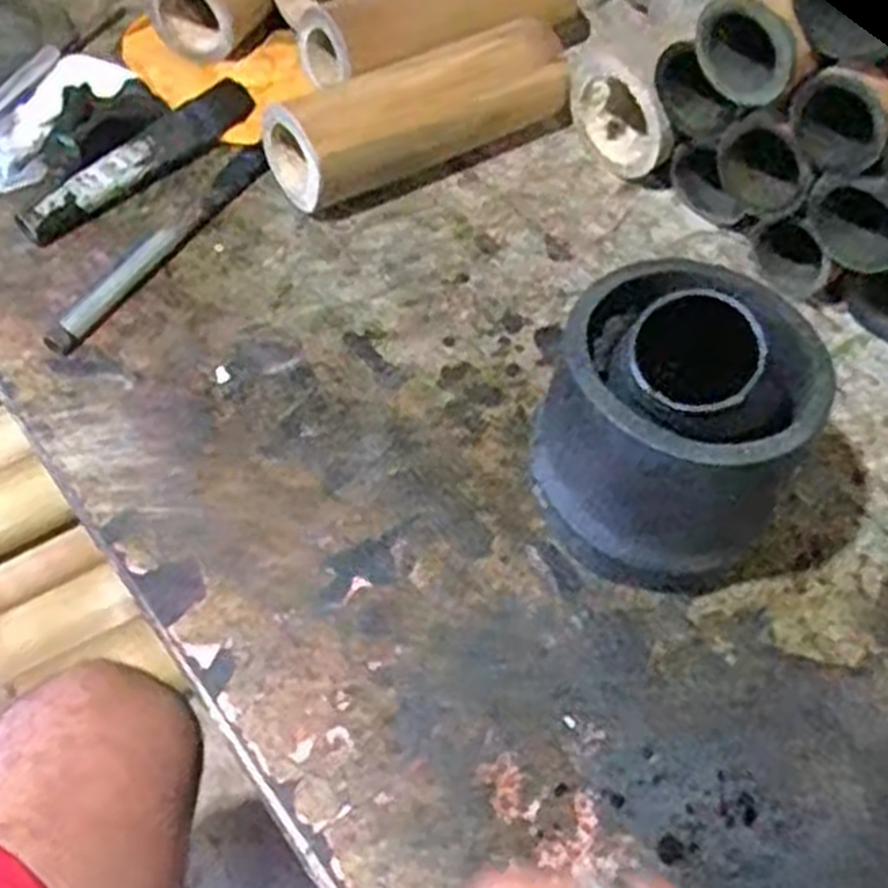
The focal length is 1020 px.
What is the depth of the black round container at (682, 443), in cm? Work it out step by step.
Edges: (680, 257), (680, 590)
Real size parallel to the image plane ≈ 13.9 cm
Size in the image = 590 - 257 = 333 px
Depth = focal length * real size / size in the image = 1020 * 13.9 / 333 = 42.6 cm
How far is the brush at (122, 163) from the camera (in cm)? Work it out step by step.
Edges: (27, 234), (248, 92)
Real size parallel to the image plane ≈ 15.0 cm
Size in the image = sqrt((248 - 27)^2 + (234 - 92)^2) = 263 px
Depth = focal length * real size / size in the image = 1020 * 15.0 / 263 = 58.2 cm
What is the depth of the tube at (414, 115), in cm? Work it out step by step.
Edges: (269, 168), (566, 60)
Real size parallel to the image plane ≈ 18.2 cm
Size in the image = sqrt((566 - 269)^2 + (168 - 60)^2) = 316 px
Depth = focal length * real size / size in the image = 1020 * 18.2 / 316 = 58.7 cm
